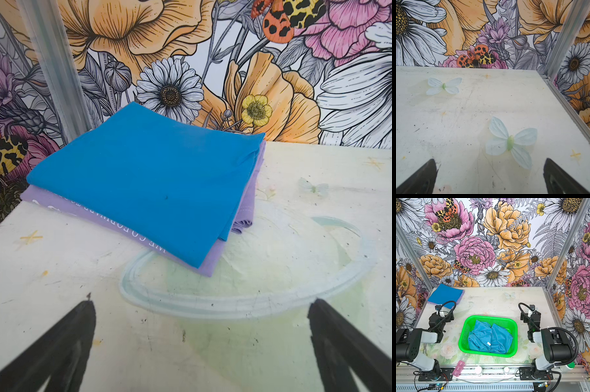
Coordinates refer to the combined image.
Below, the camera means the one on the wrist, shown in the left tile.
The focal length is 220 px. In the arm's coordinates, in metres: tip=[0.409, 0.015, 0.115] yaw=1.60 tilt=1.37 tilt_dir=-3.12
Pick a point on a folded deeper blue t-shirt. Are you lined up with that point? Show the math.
Folded deeper blue t-shirt: pixel (148, 176)
Where the gripper would land if lowered straight down: (197, 385)
Gap right in the picture ≈ -0.060 m
Gap up in the picture ≈ 0.171 m
Picture right, in the arm's axes = (cos(yaw), sin(yaw)) = (cos(1.60), sin(1.60)) = (-0.029, 1.000)
Picture up, in the arm's axes = (-sin(yaw), cos(yaw)) = (-1.000, -0.029)
Move = gap right × picture right + gap up × picture up = -0.060 × (-0.029, 1.000) + 0.171 × (-1.000, -0.029) = (-0.169, -0.065) m
Target = tip + move = (0.409, 0.015) + (-0.169, -0.065) = (0.240, -0.050) m
Distance to move = √((-0.169)² + (-0.065)²) = 0.181 m
Lined up (within 0.02 m)? 0.181 ≥ 0.02, so no
